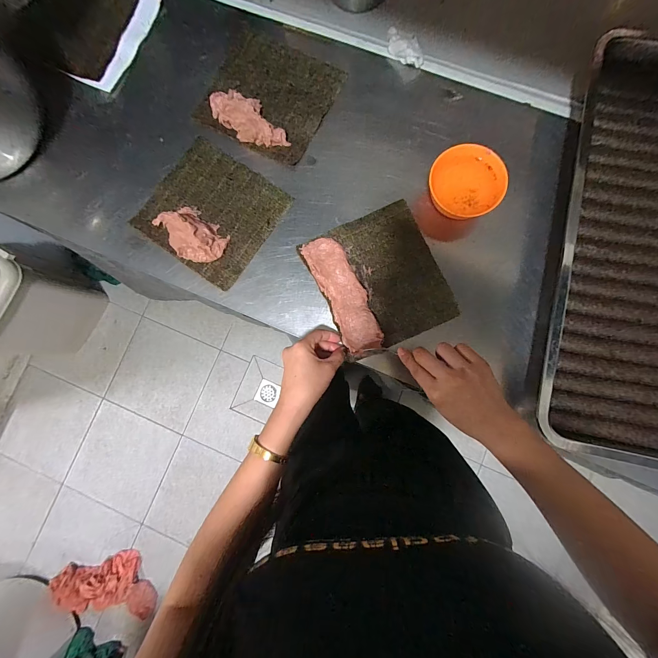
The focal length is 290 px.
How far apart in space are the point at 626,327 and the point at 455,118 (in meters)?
0.394

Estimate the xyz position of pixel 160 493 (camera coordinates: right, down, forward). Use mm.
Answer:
(-710, 692, 1229)

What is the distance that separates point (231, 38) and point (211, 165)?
243mm

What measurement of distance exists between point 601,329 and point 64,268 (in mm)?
1700

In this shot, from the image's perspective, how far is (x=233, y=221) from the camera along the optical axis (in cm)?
46.7

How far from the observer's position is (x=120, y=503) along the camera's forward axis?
1.267 meters

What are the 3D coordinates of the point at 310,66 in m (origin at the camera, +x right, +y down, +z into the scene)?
(-0.030, -0.437, 0.486)

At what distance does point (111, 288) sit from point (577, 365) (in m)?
1.589

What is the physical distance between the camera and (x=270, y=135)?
18.09 inches

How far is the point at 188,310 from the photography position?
4.253ft

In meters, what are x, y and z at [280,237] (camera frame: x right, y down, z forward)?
(-0.076, -0.144, 0.460)

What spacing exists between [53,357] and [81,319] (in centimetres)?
19.8

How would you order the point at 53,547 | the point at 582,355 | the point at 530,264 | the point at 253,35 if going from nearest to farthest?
1. the point at 582,355
2. the point at 530,264
3. the point at 253,35
4. the point at 53,547

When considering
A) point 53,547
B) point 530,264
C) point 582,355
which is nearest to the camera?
point 582,355

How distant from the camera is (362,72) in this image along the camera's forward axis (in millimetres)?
478

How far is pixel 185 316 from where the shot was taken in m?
1.300

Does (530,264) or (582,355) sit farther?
(530,264)

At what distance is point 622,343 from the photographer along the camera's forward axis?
0.395 meters

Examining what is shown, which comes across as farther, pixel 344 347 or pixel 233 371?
pixel 233 371

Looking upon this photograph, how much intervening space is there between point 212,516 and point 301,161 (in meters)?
0.501

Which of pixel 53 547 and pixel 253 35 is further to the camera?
pixel 53 547

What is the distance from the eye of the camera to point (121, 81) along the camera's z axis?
489 millimetres

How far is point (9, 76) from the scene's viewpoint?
0.416m
